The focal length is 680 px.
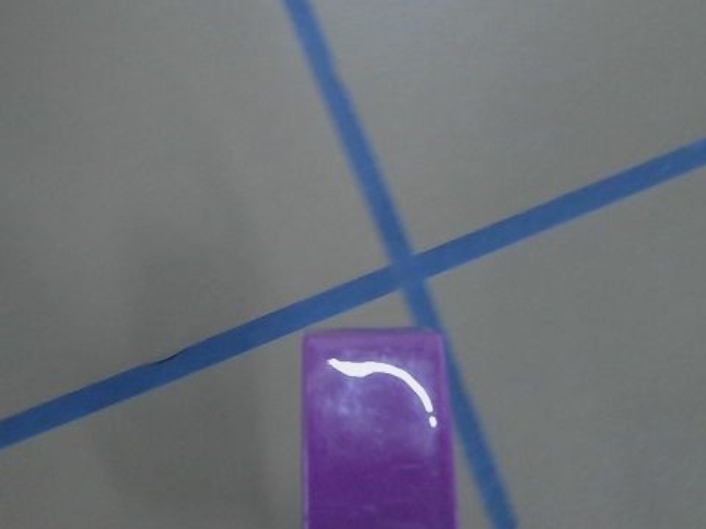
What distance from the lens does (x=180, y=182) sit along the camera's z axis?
0.255 m

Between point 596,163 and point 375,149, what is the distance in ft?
0.273

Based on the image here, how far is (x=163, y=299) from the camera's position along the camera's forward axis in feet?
0.823

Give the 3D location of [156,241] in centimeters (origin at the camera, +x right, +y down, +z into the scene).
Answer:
(-7.3, -0.8, 25.3)

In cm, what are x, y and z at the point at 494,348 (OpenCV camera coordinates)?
(5.2, 3.1, 25.2)

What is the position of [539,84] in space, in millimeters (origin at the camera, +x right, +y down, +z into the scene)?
(71, -69, 262)

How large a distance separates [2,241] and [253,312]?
98 millimetres

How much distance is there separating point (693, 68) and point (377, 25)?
122 mm

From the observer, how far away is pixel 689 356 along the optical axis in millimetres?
254

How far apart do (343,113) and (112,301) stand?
0.111m

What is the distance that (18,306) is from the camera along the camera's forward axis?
0.249 m

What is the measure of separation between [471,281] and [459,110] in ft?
0.213

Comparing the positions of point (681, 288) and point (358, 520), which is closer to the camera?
point (358, 520)

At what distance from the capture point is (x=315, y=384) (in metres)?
0.149

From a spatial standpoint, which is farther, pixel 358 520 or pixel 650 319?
pixel 650 319

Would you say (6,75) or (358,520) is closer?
(358,520)

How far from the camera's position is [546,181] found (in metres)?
0.258

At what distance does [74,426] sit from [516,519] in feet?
0.529

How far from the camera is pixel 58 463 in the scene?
244mm

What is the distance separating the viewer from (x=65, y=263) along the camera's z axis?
25.1 cm

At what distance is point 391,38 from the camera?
0.859 feet
